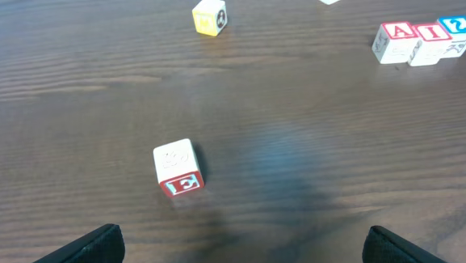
Does reaching the block seen at 178,173 with the camera take a longer move than reaching the cube seen at 212,17? no
Towing the cube seen at 212,17 and the block seen at 178,173 away from the lens together, is the block seen at 178,173 the trailing one? yes
If y increases upward from the bottom of the image, is the y of the cube seen at 212,17 minus the y of the block seen at 178,173 positive or negative? positive
